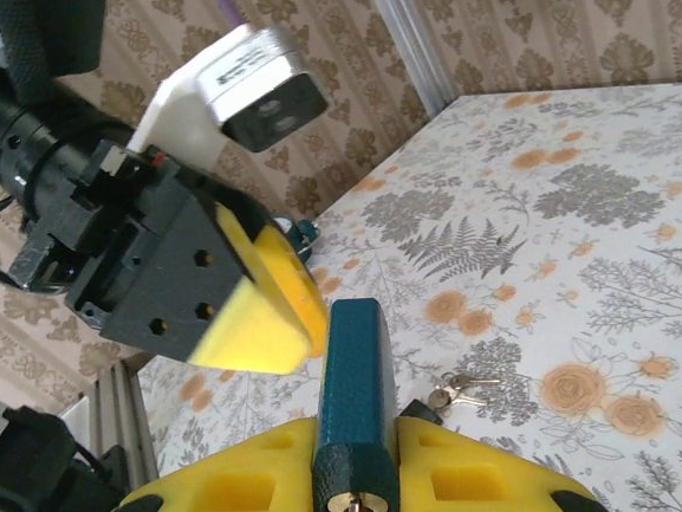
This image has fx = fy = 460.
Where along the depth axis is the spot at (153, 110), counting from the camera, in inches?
7 inches

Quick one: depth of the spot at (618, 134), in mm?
501 millimetres

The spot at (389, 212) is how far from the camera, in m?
0.64 metres

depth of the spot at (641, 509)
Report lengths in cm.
24 centimetres

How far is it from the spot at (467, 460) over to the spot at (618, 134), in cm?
54 centimetres

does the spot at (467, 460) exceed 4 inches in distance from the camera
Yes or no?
No

